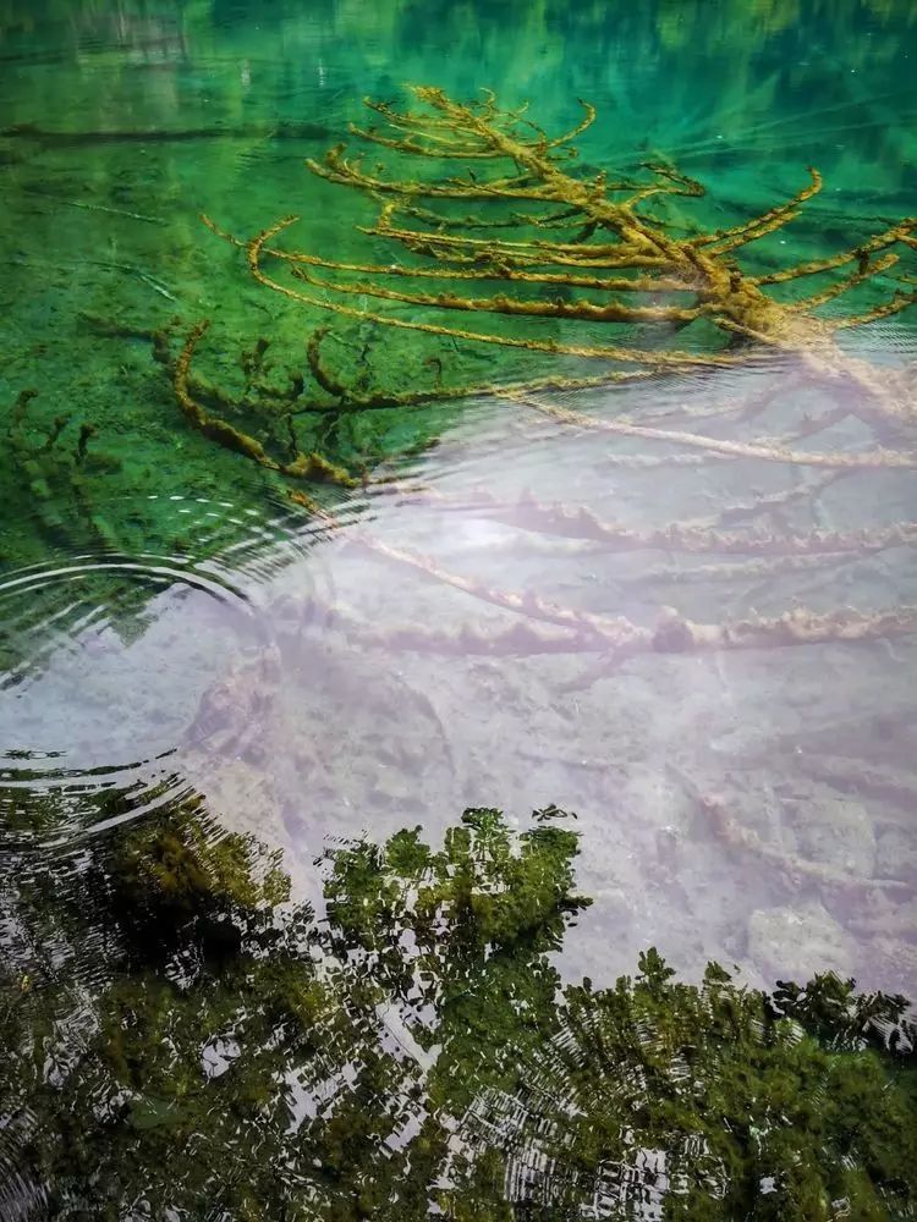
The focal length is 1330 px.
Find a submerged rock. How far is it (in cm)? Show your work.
Pixel: (799, 942)
Edge pixels: (748, 934), (855, 951)
Size in the image = √((855 - 748)² + (951 - 934)²) = 108 px
True size ≈ 22.0 cm
Distance from the camera = focal length × true size / size in the image = 1330 × 22.0 / 108 = 270.9 cm
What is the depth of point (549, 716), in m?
3.216
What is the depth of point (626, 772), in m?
3.079
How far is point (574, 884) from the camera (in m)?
2.823
